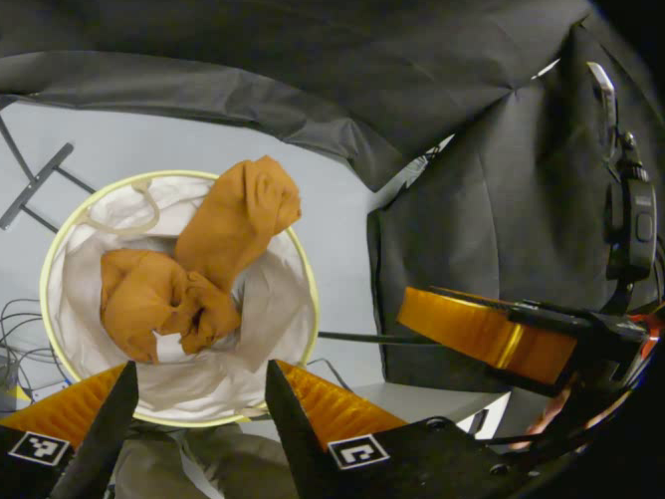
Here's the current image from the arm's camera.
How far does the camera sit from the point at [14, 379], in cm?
35.6
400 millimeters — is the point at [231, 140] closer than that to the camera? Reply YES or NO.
NO.
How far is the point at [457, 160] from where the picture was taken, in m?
0.840
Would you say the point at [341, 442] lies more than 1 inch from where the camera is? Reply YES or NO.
YES.
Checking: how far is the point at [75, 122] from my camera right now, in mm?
592
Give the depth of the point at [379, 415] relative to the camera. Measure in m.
0.104
